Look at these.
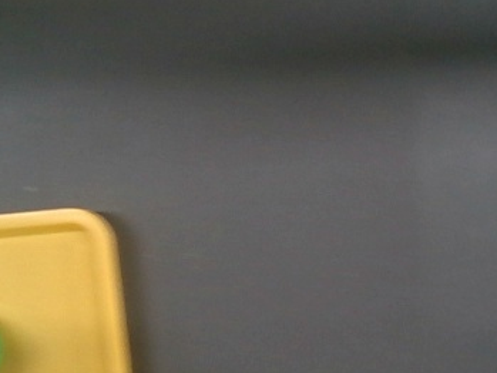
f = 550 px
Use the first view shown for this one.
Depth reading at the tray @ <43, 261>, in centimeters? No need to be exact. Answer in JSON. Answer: {"result_cm": 57}
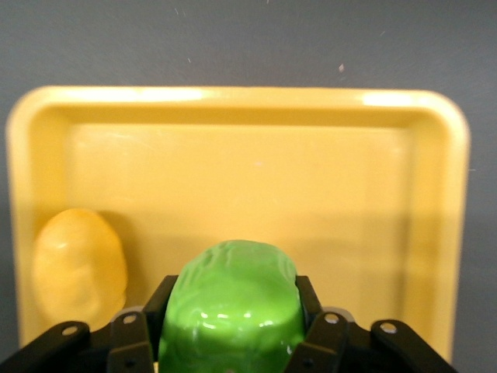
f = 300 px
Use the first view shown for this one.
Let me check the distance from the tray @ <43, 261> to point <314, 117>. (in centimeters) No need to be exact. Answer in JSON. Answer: {"result_cm": 31}
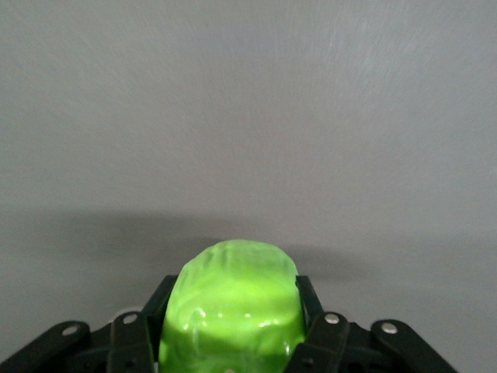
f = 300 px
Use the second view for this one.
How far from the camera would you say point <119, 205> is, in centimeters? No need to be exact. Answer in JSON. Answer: {"result_cm": 25}
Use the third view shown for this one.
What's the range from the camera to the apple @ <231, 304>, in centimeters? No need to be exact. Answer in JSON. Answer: {"result_cm": 12}
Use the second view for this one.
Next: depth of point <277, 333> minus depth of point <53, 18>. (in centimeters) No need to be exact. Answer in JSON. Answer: {"result_cm": -12}
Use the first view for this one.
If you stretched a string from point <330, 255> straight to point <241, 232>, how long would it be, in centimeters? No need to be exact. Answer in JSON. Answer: {"result_cm": 10}
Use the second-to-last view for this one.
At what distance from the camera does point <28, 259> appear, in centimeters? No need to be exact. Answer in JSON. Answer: {"result_cm": 21}
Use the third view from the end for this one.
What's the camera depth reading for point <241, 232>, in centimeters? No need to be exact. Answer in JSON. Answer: {"result_cm": 56}
